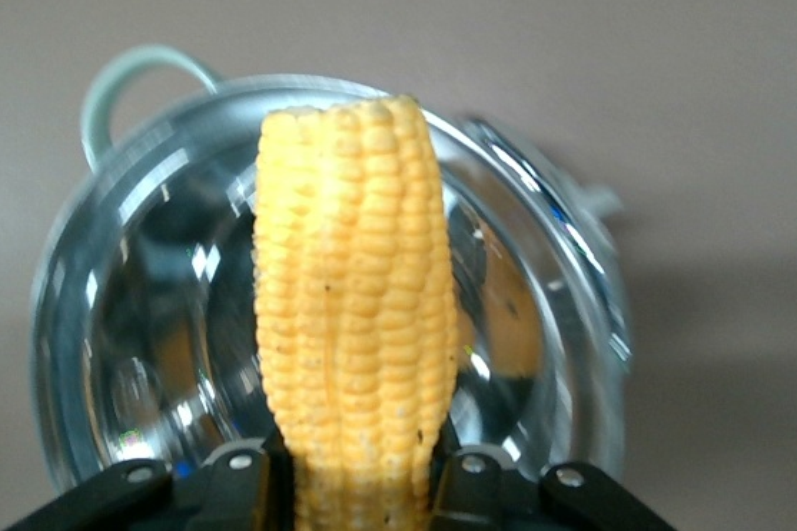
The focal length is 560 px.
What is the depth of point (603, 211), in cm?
30.5
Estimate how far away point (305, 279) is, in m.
0.11
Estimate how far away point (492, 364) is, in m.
0.22
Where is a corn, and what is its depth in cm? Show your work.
Location: (354, 302)
Edges: (258, 339), (456, 324)
Size in pixels = sqrt((456 - 258)**2 + (339 - 324)**2) = 199 px
Actual size ~ 4.3 cm
Distance = focal length * actual size / size in pixels = 560 * 4.3 / 199 = 12.1 cm
